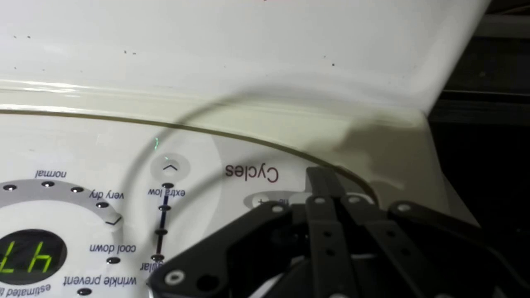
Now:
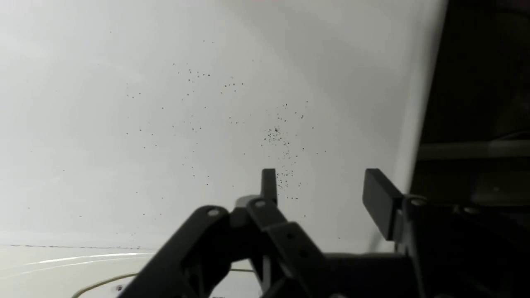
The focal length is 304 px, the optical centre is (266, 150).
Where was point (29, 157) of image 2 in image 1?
out of view
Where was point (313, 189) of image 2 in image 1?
out of view
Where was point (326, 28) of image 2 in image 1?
out of view
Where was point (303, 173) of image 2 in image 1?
out of view
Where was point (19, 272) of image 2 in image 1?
out of view
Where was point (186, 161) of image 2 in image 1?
out of view
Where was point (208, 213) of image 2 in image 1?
on the gripper
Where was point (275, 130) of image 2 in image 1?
out of view
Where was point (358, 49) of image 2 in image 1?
out of view
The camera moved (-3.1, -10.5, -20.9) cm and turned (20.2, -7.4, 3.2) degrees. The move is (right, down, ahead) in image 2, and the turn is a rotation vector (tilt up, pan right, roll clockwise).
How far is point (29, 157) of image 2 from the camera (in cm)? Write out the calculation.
In image 1: out of view, so can't triangulate
Depth by eye ≈ 38.3 cm
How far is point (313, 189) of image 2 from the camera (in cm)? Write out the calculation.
In image 1: out of view, so can't triangulate
Depth by eye ≈ 38.0 cm
